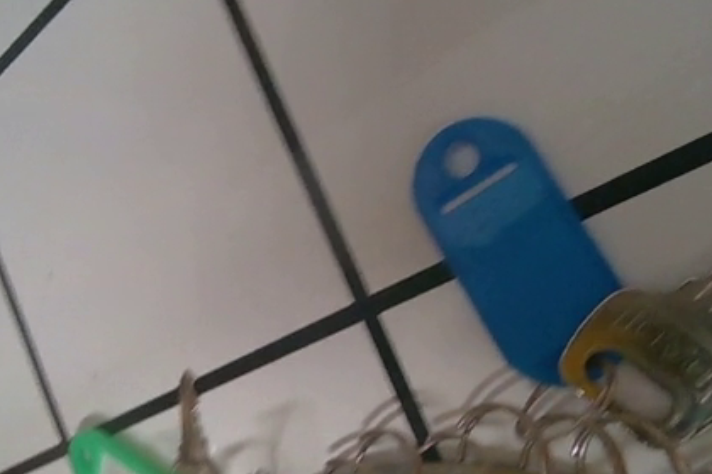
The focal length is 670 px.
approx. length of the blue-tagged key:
42 mm.
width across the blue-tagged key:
22 mm.
